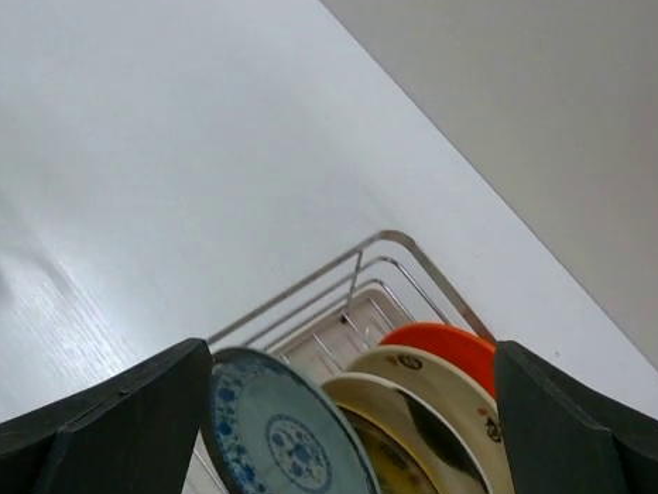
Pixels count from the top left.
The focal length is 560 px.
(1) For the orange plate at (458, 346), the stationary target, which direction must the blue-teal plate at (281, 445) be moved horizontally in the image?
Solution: right
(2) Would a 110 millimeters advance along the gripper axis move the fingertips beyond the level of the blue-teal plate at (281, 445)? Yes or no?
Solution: Yes.
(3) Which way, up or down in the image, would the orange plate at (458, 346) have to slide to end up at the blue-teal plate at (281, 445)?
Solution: down
